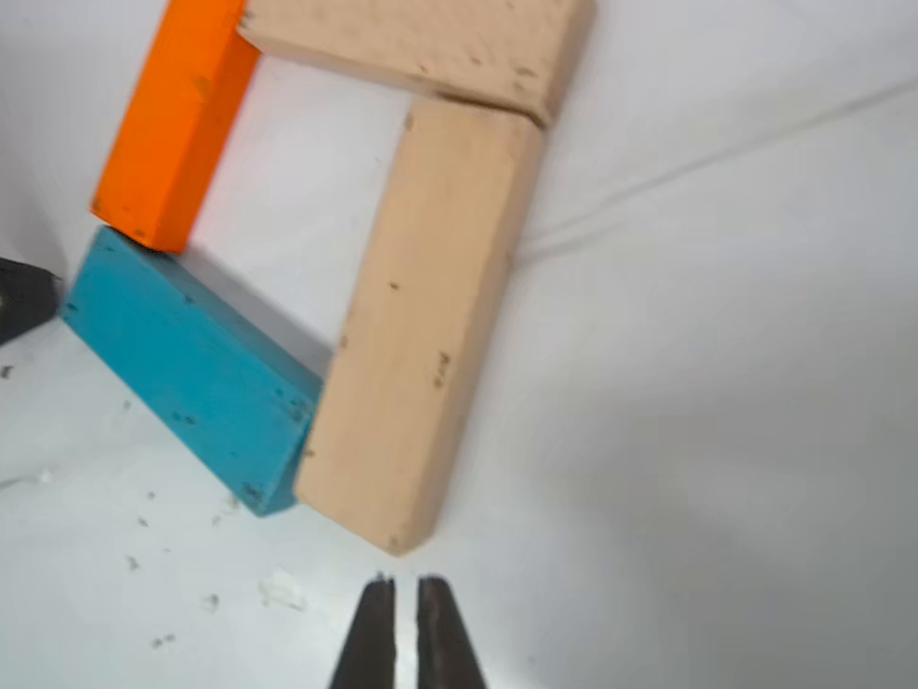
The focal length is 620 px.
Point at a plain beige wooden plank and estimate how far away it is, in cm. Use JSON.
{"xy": [426, 311], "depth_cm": 13.7}
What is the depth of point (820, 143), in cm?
12.2
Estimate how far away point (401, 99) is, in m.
0.17
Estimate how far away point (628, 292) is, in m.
0.13
